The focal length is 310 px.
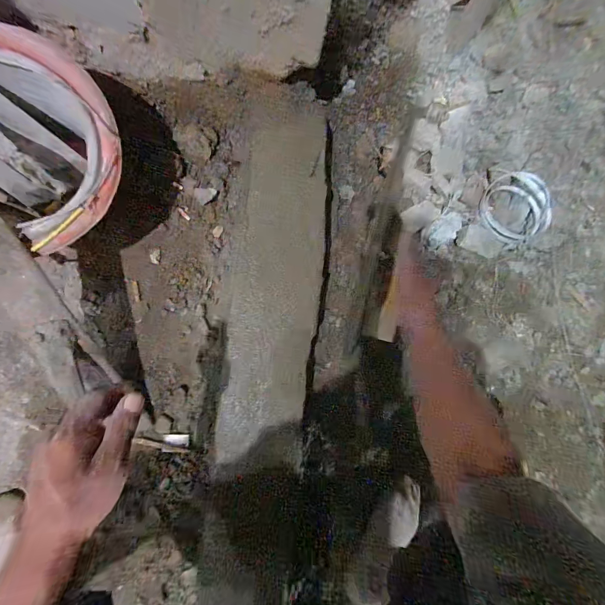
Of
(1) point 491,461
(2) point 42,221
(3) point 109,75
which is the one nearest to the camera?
(2) point 42,221

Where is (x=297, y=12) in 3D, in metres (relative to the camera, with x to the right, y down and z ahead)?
(-0.006, -0.378, 0.410)

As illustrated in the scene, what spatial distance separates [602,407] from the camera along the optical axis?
708mm

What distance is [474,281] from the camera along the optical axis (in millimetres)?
670

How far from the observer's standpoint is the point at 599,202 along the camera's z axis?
2.409ft

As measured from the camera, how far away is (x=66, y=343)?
0.48 metres

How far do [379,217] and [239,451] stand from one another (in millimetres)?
516

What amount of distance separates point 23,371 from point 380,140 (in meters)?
0.84

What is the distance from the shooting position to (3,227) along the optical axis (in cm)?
40.9

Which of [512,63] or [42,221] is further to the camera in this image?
[512,63]

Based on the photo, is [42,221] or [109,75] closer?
[42,221]

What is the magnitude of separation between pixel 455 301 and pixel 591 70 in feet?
2.10

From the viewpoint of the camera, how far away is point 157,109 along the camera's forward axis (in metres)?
0.58

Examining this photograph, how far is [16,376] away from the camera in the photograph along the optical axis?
1.869 ft

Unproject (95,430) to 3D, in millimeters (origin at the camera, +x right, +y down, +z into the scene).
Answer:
(-183, 113, 279)

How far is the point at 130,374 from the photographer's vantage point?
1.974 feet

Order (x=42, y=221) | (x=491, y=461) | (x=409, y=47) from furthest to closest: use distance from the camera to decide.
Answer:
(x=409, y=47) > (x=491, y=461) > (x=42, y=221)

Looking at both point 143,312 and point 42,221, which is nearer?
point 42,221

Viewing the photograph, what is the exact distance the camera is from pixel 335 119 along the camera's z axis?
2.191 feet

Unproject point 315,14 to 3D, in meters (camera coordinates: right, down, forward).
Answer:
(0.017, -0.374, 0.409)

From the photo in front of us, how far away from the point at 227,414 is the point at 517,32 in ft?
3.40

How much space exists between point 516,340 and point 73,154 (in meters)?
0.93

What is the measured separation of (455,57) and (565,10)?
0.32 m
